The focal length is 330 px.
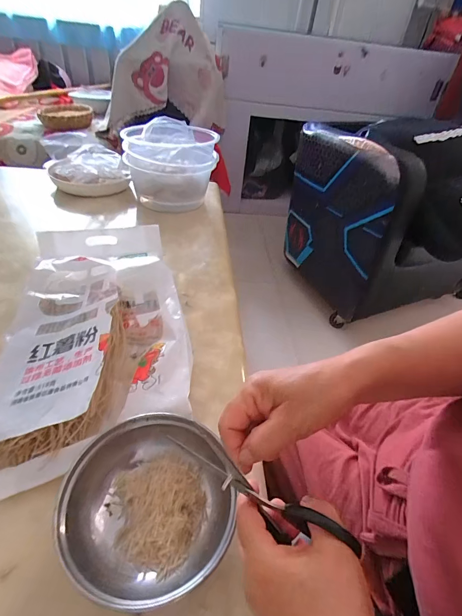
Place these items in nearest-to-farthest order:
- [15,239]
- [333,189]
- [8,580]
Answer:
[8,580]
[15,239]
[333,189]

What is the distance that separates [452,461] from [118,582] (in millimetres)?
281

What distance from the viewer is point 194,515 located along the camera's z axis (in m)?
0.319

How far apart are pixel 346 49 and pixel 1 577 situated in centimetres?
193.6

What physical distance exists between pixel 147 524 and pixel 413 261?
1.153 metres

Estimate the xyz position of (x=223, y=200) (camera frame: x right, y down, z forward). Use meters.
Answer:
(-0.045, -0.662, 2.038)

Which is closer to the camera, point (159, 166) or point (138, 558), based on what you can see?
point (138, 558)

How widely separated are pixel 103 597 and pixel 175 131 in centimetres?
82.9

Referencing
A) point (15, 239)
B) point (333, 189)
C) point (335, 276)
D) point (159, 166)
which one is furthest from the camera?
point (335, 276)

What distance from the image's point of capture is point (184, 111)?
1.656 m

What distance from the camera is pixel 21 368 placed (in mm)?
381

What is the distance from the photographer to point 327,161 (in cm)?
113.8

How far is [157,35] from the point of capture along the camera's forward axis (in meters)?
1.314

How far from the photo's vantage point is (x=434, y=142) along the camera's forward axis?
1.069m

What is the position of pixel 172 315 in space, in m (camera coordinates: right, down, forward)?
(-0.084, 0.011, 0.474)

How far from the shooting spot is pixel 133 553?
29.1 cm

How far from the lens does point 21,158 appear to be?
138.4 cm

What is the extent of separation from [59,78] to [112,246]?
5.757 feet

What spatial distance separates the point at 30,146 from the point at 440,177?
1.566 meters

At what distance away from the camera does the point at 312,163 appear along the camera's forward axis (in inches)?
47.51

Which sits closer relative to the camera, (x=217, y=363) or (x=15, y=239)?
(x=217, y=363)

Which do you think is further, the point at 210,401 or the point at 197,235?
the point at 197,235

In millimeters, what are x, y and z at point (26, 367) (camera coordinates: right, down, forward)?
(-236, 69, 381)
